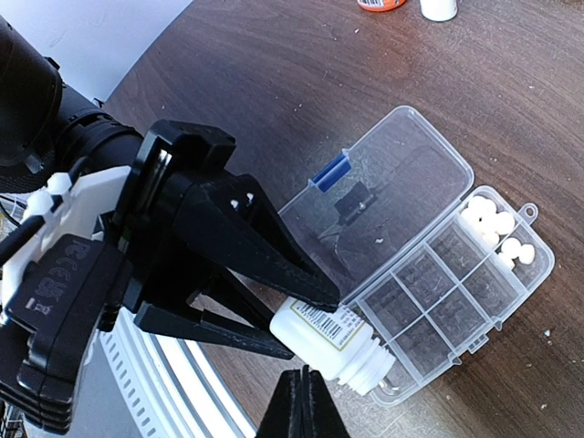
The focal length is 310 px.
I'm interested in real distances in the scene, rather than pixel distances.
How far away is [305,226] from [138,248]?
0.401 feet

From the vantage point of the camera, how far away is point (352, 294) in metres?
0.18

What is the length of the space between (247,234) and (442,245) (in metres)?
0.12

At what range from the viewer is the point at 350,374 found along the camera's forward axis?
0.12 metres

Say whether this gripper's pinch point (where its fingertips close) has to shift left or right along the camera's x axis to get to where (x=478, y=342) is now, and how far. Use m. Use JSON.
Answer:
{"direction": "right", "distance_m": 0.095}

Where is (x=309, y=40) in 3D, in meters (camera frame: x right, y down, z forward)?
(0.013, -0.171, 0.268)

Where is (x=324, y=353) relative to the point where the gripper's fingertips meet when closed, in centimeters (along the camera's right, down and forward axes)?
(1.0, 0.4, 3.1)

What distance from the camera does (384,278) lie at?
0.590 feet

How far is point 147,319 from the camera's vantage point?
12.1cm

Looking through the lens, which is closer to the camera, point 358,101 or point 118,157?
point 118,157

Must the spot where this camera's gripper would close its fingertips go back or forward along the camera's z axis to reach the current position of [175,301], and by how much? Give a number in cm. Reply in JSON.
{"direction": "forward", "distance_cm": 3.7}

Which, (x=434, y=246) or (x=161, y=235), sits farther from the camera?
(x=434, y=246)

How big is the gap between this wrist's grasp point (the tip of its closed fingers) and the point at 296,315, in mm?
40

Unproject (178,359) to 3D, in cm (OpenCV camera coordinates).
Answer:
(-10.0, 12.2, 23.1)

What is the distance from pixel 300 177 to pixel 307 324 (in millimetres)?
125

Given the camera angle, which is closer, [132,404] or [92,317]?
[92,317]

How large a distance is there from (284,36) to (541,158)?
0.26 metres

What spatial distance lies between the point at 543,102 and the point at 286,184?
0.667ft

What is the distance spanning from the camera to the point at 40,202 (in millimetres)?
62

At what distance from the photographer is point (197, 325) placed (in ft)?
0.41

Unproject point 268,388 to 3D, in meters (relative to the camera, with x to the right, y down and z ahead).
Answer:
(-0.019, 0.119, 0.192)

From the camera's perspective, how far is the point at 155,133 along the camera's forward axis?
104 millimetres

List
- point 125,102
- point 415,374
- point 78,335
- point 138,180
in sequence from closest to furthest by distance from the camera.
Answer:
1. point 78,335
2. point 138,180
3. point 415,374
4. point 125,102

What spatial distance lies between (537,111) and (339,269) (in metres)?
0.18

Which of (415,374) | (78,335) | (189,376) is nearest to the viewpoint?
(78,335)

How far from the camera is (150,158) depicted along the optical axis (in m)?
0.11

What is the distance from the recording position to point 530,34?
172mm
